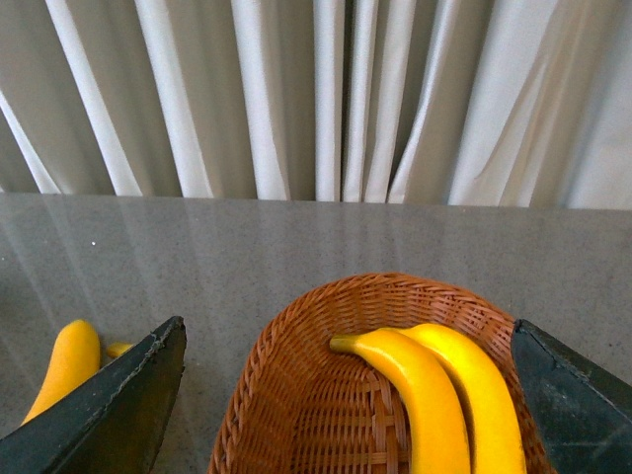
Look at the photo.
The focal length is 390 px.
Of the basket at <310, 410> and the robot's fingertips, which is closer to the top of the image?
The robot's fingertips.

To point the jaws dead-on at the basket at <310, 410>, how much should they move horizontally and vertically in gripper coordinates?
0.5 inches left, then 8.4 inches down.

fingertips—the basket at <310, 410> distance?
Approximately 10.0 inches.

